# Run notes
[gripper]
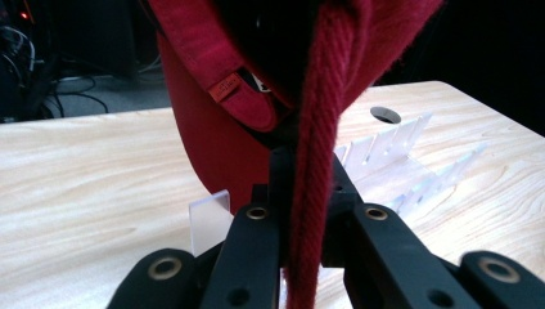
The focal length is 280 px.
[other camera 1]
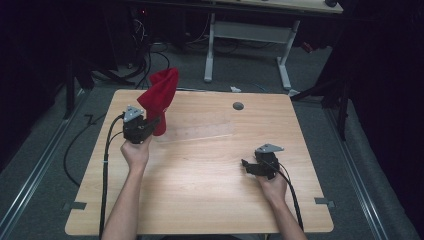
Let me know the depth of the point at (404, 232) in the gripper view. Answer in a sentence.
The depth of the point at (404, 232) in the gripper view is 68 mm.
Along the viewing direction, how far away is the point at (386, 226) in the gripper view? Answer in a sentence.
The point at (386, 226) in the gripper view is at a depth of 70 mm.
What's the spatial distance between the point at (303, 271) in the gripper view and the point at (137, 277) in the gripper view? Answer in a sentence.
The point at (303, 271) in the gripper view and the point at (137, 277) in the gripper view sit about 40 mm from each other.
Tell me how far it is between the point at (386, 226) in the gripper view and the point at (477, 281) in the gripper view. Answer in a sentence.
The point at (386, 226) in the gripper view and the point at (477, 281) in the gripper view sit about 21 mm from each other.
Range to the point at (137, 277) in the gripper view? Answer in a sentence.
By my estimate, the point at (137, 277) in the gripper view is 55 mm from the camera.
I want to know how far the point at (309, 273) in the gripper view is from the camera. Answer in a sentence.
The camera sees the point at (309, 273) in the gripper view at a depth of 73 mm.
